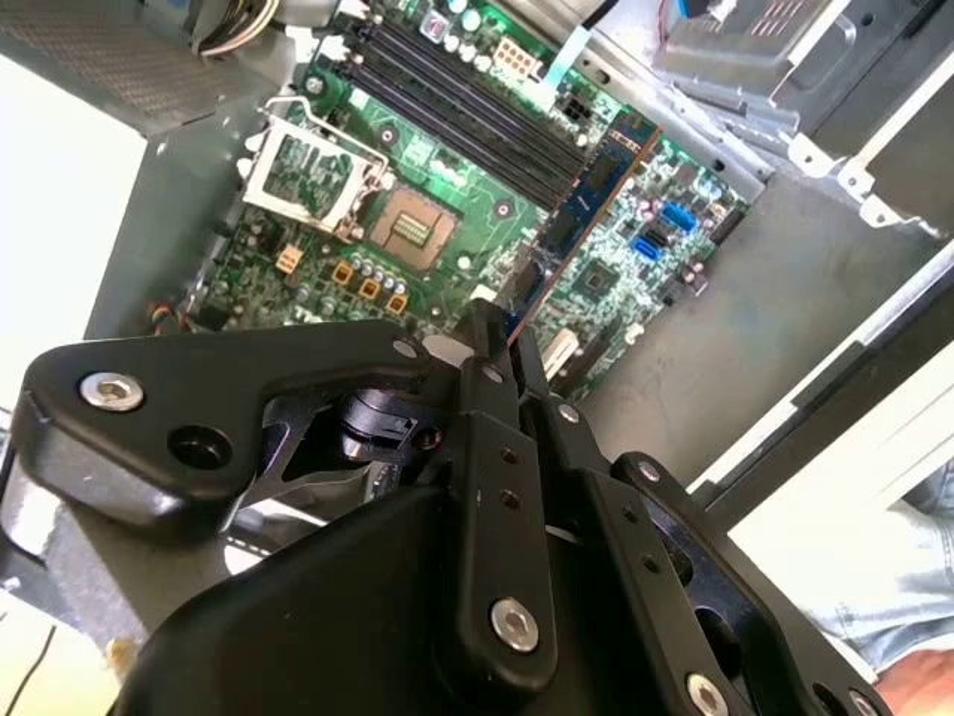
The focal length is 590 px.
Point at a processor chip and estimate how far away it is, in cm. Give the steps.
Pixel: (412, 230)
Opposite edges: (383, 209), (443, 246)
Size in the image = √((443 − 383)² + (246 − 209)²) = 70 px
Real size ≈ 3.9 cm
Depth = focal length × real size / size in the image = 590 × 3.9 / 70 = 32.9 cm
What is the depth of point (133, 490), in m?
0.064
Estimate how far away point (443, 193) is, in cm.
33.1
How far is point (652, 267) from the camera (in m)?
0.355
